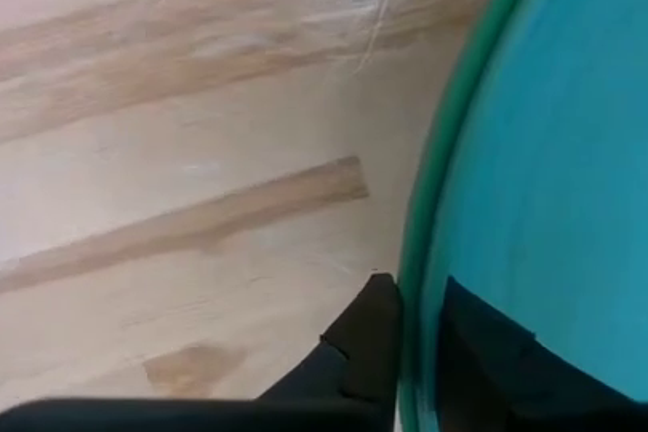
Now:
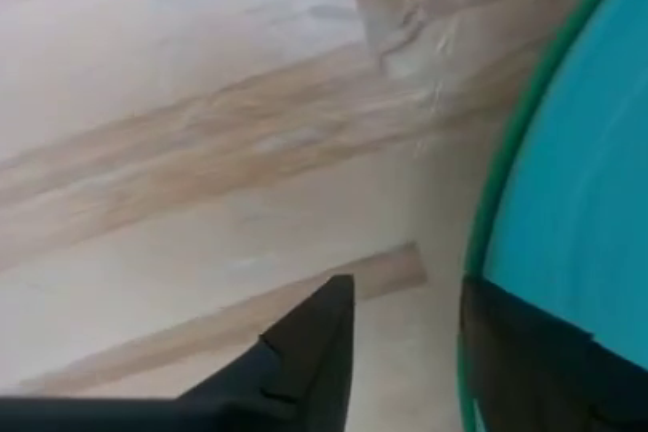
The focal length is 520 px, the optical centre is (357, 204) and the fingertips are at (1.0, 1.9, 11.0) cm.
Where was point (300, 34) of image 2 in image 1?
out of view
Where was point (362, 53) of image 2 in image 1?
out of view
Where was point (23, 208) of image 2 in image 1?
out of view
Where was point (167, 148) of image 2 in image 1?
[107, 47]
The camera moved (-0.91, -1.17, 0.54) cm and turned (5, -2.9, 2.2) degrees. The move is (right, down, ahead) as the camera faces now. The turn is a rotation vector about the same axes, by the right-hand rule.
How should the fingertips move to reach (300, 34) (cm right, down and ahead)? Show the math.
Same point in image 1: out of view, so can't triangulate
Depth ≈ 13.1 cm
Right of the camera = (x − centre x) × depth ÷ focal length = (300 − 357) × 13.1 ÷ 520 = -1.4 cm
Down from the camera = (y − centre y) × depth ÷ focal length = (34 − 204) × 13.1 ÷ 520 = -4.3 cm
From the fingertips = (right, down, depth) − fingertips = (-1.4, -4.3, 13.1) − (1.0, 1.9, 11.0) = (-2.4, -6.2, 2.1) cm
Between the fingers? no
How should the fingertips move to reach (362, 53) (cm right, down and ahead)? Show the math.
Same point in image 1: out of view, so can't triangulate
Depth ≈ 13.5 cm
Right of the camera = (x − centre x) × depth ÷ focal length = (362 − 357) × 13.5 ÷ 520 = 0.1 cm
Down from the camera = (y − centre y) × depth ÷ focal length = (53 − 204) × 13.5 ÷ 520 = -3.9 cm
From the fingertips = (right, down, depth) − fingertips = (0.1, -3.9, 13.5) − (1.0, 1.9, 11.0) = (-0.9, -5.8, 2.5) cm
Between the fingers? no
